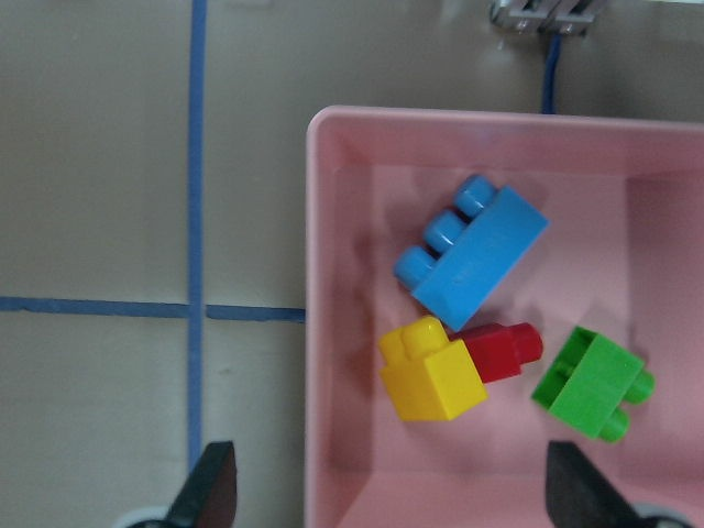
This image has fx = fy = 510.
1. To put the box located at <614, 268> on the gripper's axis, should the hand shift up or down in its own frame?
In the tool frame, pointing straight at the box located at <614, 268> requires the gripper to move up.
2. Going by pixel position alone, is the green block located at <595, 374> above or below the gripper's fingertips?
In the photo, the green block located at <595, 374> is above the gripper's fingertips.
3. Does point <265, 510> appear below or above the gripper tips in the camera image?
In the camera image, point <265, 510> is below the gripper tips.
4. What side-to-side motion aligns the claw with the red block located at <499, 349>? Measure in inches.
Roughly 3.1 in to the right.
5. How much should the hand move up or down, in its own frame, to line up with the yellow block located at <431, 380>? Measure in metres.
The gripper should go 0.024 m down.
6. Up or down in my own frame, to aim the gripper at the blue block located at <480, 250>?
In the gripper's own frame, the vertical direction toward the blue block located at <480, 250> is up.
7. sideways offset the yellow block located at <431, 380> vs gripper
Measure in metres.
That's 0.031 m to the right.
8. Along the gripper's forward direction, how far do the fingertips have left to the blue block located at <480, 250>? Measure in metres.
0.173 m.
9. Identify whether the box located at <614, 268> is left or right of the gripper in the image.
Confirmed: right.
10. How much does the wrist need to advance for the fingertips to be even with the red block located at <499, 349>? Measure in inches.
Around 6.6 in forward.
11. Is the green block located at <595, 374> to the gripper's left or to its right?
Looks like right.
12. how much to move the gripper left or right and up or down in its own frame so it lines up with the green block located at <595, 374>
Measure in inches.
You'd move 5.6 in to the right and 1.3 in down.
